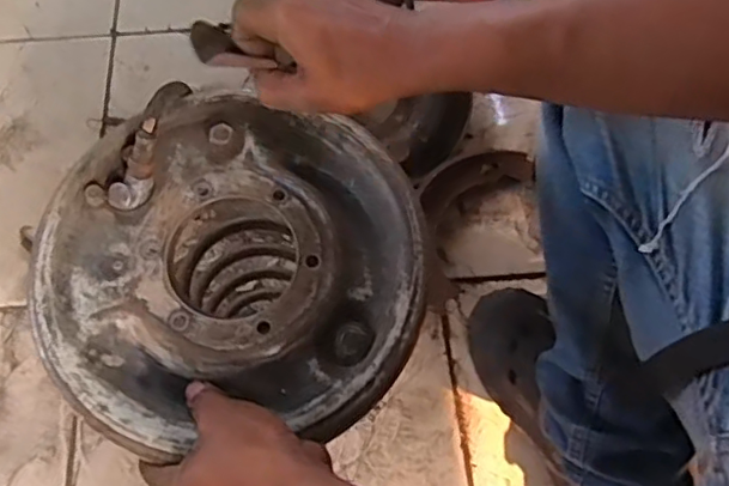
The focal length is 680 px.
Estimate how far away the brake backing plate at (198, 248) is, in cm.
48.0
